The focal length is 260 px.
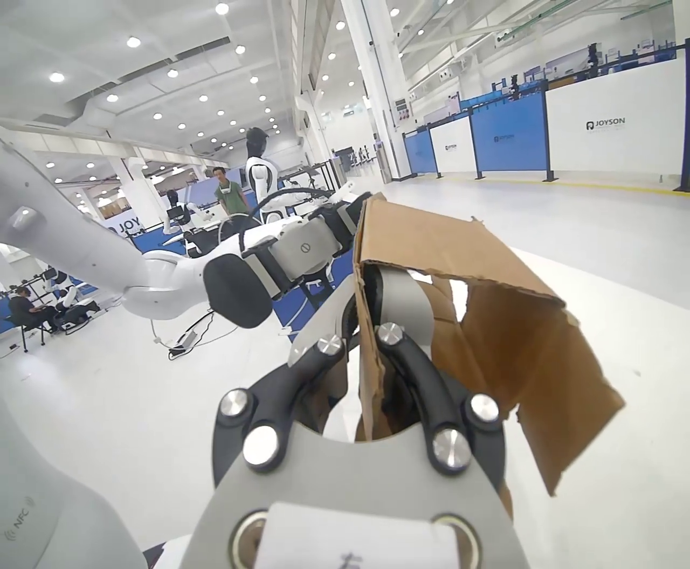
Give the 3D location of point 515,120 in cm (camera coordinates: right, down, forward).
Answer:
(228.5, -220.4, 363.7)

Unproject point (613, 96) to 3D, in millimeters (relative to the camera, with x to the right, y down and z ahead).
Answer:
(2606, -1807, 2439)

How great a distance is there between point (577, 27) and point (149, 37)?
21.716 ft

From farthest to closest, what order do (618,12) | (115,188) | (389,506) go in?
(115,188) > (618,12) > (389,506)

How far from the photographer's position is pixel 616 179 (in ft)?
9.311

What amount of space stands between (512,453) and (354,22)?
5.988 meters

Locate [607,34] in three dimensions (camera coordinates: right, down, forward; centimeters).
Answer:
(360.6, -346.5, 331.2)

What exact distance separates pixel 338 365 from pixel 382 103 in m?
5.872

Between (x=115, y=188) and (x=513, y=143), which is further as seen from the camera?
(x=115, y=188)

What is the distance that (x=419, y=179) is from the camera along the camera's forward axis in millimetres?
6001

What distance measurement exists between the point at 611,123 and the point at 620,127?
104 millimetres

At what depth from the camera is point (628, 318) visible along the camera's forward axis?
17.02 inches

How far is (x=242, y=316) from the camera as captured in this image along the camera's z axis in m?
0.188

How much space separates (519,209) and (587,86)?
1.436m

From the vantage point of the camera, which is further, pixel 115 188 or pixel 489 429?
pixel 115 188

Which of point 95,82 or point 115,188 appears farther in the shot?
point 115,188

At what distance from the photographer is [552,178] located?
352.0cm

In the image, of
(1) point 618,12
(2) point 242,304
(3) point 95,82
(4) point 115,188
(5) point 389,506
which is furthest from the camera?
(4) point 115,188

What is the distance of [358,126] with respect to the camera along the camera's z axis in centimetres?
642.0

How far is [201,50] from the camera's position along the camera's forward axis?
14.424 feet

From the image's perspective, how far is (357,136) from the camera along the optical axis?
6486 mm

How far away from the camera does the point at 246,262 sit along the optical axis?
0.203 metres

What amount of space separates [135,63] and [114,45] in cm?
52.2
